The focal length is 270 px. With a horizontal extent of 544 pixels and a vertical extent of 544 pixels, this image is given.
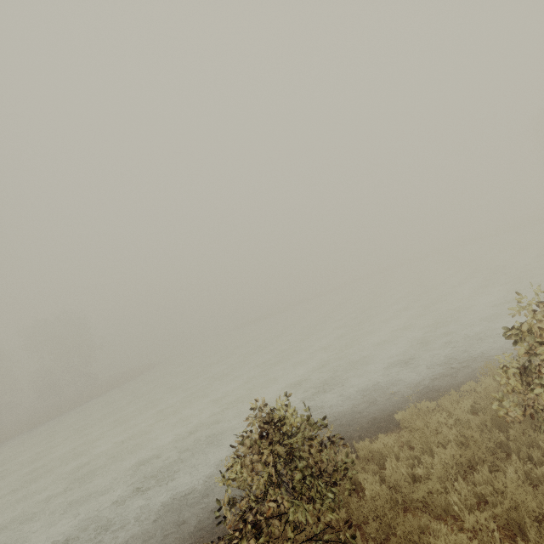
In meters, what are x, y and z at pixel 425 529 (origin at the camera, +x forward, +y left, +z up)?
(4.42, -2.49, -4.18)

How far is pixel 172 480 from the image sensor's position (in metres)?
9.09

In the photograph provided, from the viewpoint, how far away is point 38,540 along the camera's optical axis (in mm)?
8648

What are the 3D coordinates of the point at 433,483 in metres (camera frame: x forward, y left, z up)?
(4.67, -2.78, -3.62)

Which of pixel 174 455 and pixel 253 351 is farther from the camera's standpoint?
pixel 253 351

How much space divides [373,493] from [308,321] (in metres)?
31.0

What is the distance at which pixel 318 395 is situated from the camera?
1131 centimetres

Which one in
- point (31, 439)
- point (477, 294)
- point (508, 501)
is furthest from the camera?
point (31, 439)

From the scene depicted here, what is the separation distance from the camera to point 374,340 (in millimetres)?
16312

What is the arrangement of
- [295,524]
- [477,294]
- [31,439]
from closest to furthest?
[295,524]
[477,294]
[31,439]

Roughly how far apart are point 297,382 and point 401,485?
9.08 meters

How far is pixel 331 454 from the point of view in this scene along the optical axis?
657cm

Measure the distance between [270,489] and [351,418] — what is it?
189 inches

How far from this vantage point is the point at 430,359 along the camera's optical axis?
10625 mm

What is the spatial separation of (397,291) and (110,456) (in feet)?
99.9

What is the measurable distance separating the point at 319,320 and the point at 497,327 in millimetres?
22371

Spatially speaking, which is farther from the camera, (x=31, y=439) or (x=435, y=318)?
(x=31, y=439)

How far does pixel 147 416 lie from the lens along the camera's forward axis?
18641 millimetres

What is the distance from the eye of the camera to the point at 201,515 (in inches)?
269

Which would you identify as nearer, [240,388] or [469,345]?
[469,345]

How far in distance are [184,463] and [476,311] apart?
15.6 m
